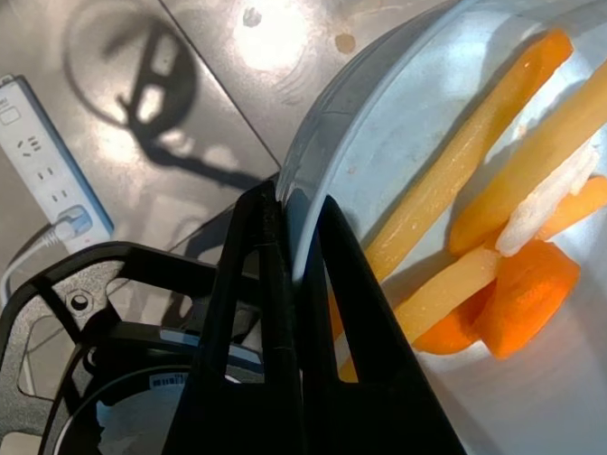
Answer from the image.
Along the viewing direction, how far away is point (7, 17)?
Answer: 23.8 inches
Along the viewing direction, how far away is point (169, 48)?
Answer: 25.7 inches
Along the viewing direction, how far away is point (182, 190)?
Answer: 27.9 inches
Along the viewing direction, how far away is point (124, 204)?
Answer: 27.5 inches
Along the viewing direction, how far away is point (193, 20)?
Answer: 25.6 inches
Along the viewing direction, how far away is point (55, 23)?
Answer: 24.3 inches
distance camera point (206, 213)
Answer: 28.5 inches
